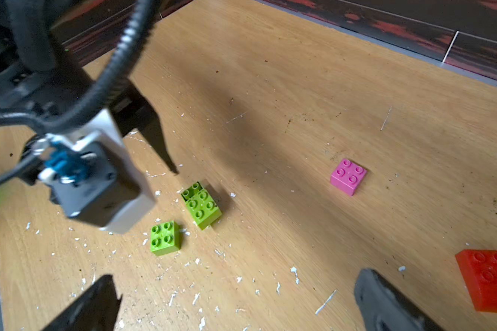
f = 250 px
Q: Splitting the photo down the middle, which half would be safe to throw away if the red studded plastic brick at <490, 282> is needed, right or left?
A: left
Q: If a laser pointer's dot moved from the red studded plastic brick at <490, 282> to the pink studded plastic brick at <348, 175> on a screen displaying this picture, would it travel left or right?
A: left
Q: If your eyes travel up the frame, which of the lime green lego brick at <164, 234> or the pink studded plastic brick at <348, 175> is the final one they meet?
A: the pink studded plastic brick
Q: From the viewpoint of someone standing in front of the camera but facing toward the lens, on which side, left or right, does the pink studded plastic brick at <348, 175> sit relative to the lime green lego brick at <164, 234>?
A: left
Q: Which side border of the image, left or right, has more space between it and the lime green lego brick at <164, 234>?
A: right
